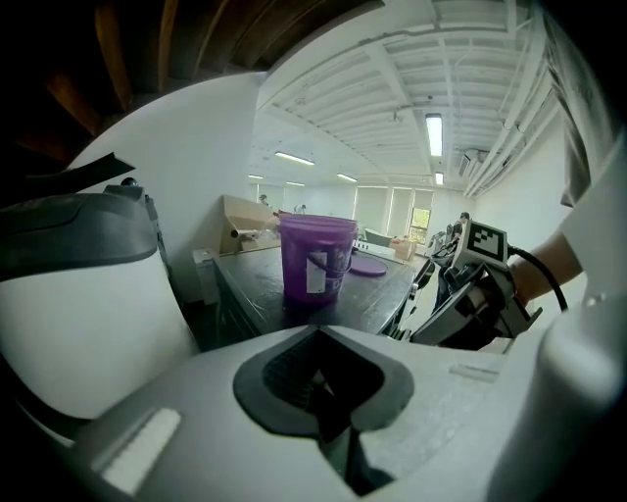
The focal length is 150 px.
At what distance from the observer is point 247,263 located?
1.467ft

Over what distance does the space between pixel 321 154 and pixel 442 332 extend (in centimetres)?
428.3

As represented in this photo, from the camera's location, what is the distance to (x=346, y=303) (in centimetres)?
29.5

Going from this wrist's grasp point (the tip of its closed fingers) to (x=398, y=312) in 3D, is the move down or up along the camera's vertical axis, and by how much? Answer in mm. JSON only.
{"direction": "down", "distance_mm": 82}

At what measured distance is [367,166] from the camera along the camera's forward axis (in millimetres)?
3836

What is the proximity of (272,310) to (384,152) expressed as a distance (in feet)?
12.828

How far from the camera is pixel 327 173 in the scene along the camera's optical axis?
466.7cm

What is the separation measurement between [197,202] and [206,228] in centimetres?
24.8

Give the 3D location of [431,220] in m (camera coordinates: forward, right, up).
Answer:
(4.064, 3.855, 1.067)

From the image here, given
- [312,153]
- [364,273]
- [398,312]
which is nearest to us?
[398,312]

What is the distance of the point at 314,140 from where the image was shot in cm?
273.7

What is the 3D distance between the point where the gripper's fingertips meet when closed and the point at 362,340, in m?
0.038

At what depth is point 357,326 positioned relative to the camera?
0.758ft

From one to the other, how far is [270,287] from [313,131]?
302.9 cm

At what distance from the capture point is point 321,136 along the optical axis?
96.54 inches

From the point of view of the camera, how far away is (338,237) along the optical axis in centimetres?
24.1

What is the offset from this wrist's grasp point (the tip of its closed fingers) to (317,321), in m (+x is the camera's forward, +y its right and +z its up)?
(0.128, -0.002, -0.063)

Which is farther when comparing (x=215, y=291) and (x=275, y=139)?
(x=275, y=139)

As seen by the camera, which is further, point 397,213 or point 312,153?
point 397,213

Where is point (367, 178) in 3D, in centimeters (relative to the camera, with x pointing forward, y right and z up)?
(446.1, 178.0, 244.8)

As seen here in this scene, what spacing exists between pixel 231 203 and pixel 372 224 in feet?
15.171

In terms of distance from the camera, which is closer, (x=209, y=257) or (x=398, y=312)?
(x=398, y=312)

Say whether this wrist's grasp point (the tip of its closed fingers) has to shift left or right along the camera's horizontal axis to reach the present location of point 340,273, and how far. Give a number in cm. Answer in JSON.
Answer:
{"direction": "right", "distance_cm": 4.2}

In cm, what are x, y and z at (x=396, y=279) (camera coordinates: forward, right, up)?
(42.2, 25.5, -8.5)

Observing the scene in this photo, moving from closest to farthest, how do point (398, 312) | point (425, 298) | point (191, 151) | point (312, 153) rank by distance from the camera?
1. point (398, 312)
2. point (191, 151)
3. point (425, 298)
4. point (312, 153)

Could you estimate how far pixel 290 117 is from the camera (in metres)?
1.871

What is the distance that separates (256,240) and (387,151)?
11.674 feet
